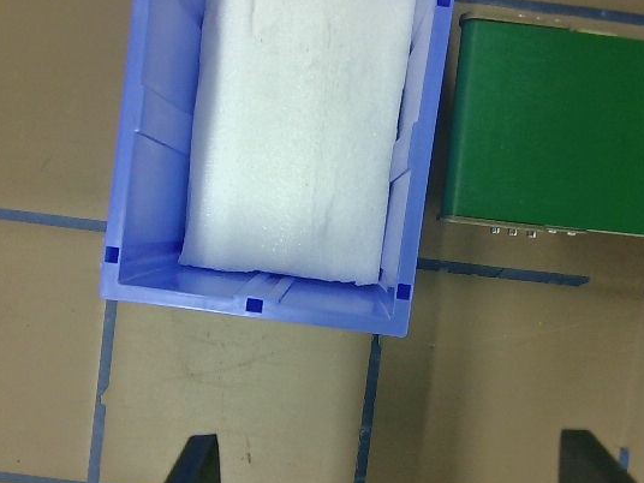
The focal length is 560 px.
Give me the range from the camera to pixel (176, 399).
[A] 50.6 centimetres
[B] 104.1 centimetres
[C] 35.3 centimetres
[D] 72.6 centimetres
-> A
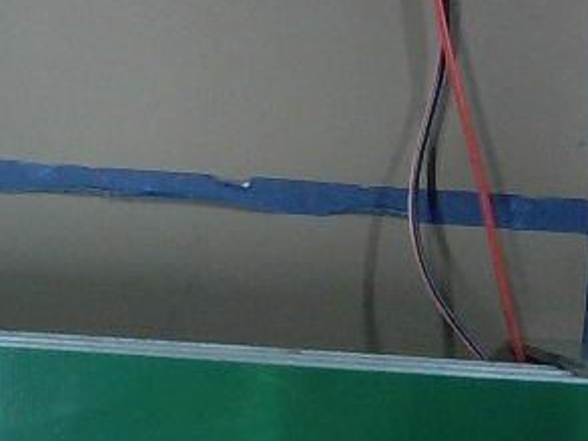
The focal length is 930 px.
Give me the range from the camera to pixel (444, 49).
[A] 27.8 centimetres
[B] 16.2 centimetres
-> A
